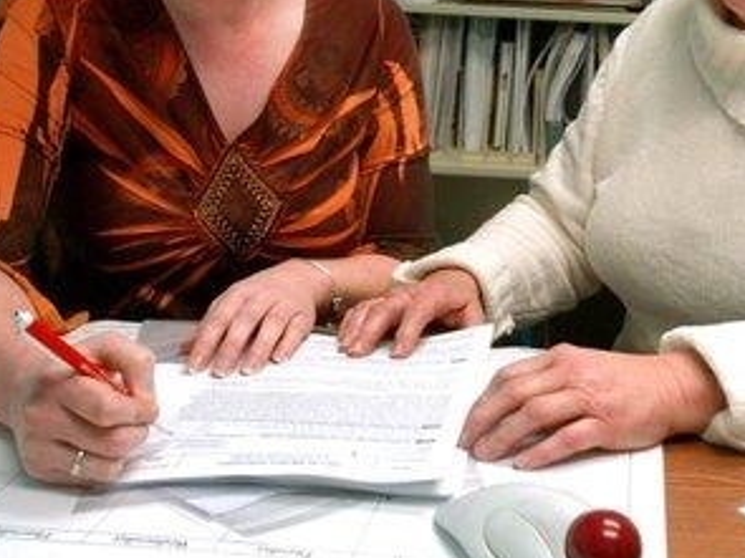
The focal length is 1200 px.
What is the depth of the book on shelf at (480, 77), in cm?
291.0
